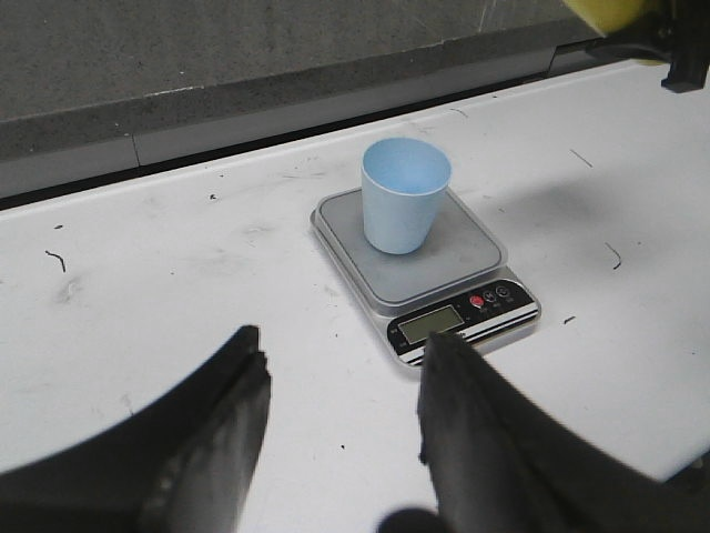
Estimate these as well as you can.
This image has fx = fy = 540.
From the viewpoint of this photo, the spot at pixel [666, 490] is 6.6 cm away.
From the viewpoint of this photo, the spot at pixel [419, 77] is 68.4 cm away.
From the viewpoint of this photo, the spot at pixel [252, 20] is 65.6 cm away.
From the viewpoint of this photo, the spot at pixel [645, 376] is 46.4 cm away.
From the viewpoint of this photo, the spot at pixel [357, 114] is 69.2 cm away.
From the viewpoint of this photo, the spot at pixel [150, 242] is 52.8 cm away.
